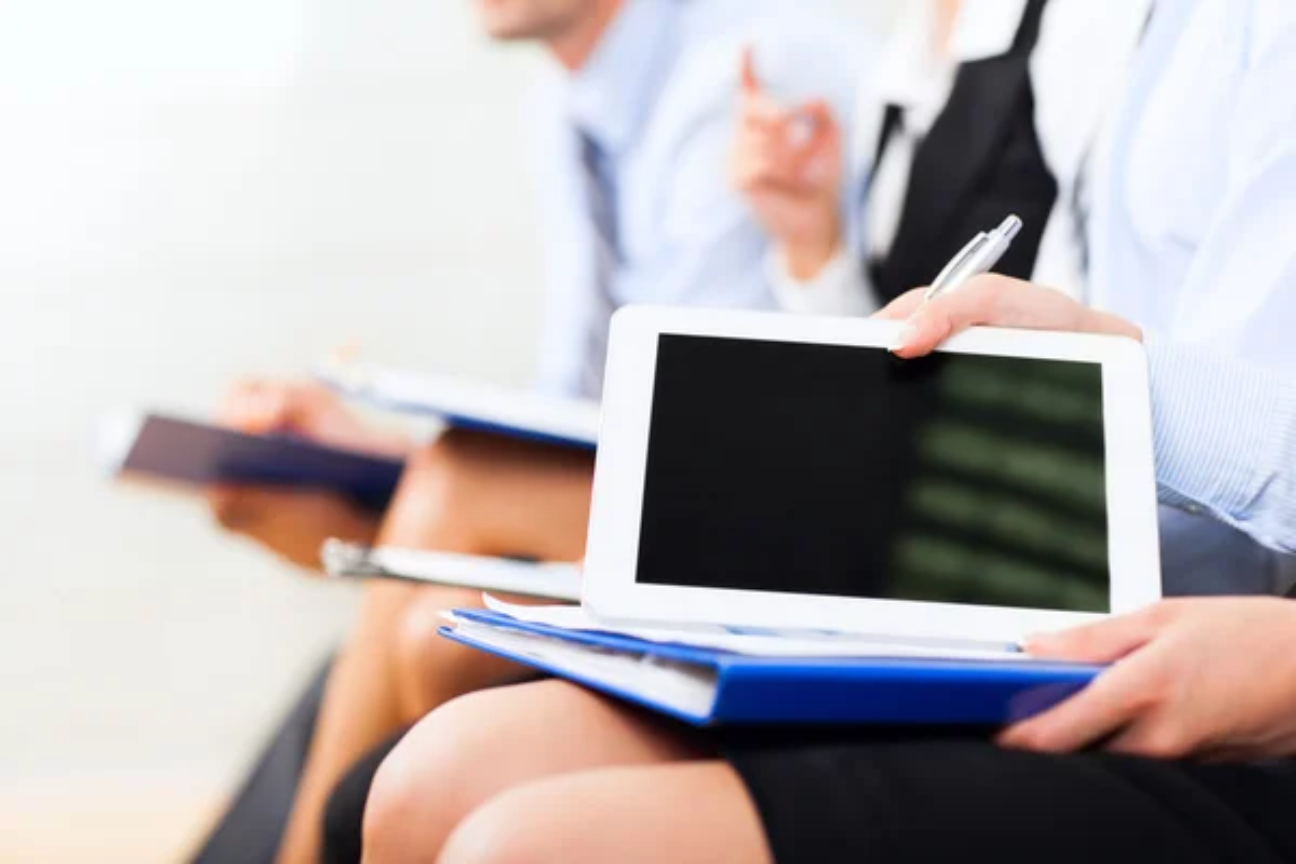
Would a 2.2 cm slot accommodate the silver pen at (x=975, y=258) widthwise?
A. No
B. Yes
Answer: B.
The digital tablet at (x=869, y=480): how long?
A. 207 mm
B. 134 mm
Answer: A.
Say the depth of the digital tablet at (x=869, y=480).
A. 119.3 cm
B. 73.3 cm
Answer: B.
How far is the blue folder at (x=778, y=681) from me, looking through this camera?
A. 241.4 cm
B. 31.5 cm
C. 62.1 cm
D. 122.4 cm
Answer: C.
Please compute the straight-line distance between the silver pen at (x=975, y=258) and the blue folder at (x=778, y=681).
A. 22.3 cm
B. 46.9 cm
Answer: A.
